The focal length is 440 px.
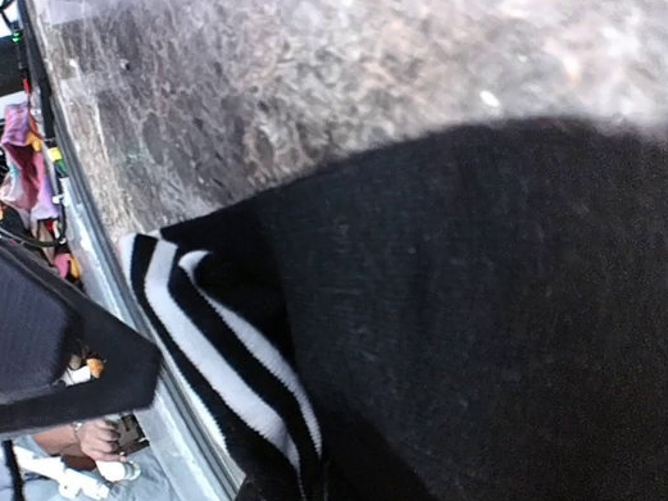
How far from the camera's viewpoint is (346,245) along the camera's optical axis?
2.44 inches

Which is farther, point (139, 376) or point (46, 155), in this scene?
point (46, 155)

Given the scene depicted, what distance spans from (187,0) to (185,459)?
30.4 cm

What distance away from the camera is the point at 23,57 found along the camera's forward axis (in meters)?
0.321

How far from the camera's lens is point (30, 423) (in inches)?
3.22

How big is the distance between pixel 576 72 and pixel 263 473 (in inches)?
3.03

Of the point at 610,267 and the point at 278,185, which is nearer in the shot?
the point at 610,267

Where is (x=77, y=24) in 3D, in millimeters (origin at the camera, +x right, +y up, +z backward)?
(-113, 104, -157)

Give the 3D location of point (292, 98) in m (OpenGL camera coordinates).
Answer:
(-0.006, 0.022, -0.061)

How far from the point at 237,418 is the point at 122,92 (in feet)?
0.361

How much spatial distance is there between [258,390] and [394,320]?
3.8 cm

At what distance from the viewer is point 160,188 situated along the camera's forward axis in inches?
4.85

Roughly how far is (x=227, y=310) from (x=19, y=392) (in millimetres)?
45

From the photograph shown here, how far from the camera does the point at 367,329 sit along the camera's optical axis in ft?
0.210

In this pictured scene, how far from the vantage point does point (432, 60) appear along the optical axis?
42mm

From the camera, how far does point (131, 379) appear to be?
9.0 cm

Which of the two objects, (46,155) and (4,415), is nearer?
(4,415)

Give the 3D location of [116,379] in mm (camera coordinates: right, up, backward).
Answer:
(-49, -29, -89)

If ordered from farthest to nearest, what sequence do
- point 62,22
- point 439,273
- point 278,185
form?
point 62,22 → point 278,185 → point 439,273

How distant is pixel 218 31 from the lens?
70 millimetres

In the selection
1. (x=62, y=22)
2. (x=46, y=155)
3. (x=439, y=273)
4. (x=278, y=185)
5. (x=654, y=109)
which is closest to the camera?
(x=654, y=109)

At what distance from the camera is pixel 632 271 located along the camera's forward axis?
0.032 metres

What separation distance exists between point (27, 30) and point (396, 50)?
440mm
